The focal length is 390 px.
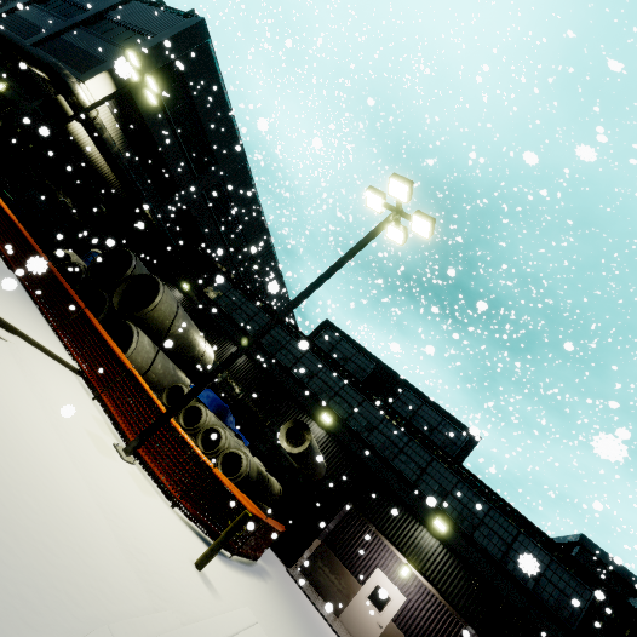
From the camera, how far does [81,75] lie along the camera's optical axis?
1889 centimetres

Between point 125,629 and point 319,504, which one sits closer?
point 125,629

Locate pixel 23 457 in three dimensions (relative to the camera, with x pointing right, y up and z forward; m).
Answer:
(-4.19, -1.97, 5.38)

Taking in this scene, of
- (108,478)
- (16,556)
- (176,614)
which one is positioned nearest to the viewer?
(16,556)

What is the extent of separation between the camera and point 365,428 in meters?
17.9

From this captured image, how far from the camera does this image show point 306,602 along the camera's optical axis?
44.7 feet

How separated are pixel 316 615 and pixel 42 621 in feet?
40.9

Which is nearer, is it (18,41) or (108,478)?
(108,478)

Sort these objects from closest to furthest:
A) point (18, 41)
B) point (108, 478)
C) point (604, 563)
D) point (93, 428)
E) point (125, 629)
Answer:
point (125, 629)
point (108, 478)
point (93, 428)
point (18, 41)
point (604, 563)

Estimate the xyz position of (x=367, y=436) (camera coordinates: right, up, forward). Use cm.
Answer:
(220, -535, 1770)

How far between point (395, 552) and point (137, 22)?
102 feet

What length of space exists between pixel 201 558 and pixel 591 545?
35.5 metres

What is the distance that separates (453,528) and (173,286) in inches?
759

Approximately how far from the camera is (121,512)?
6454mm

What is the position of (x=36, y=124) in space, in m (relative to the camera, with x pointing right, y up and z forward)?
(-13.51, 9.31, 18.00)

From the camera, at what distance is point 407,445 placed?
17.3 meters

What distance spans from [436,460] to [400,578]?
5.00 meters

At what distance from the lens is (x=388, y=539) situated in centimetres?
1497

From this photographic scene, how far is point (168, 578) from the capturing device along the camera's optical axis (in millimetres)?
6092

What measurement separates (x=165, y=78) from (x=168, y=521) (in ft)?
75.0

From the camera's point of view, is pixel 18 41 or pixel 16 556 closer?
pixel 16 556

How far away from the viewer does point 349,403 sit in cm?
1860

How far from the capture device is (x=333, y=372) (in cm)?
1954
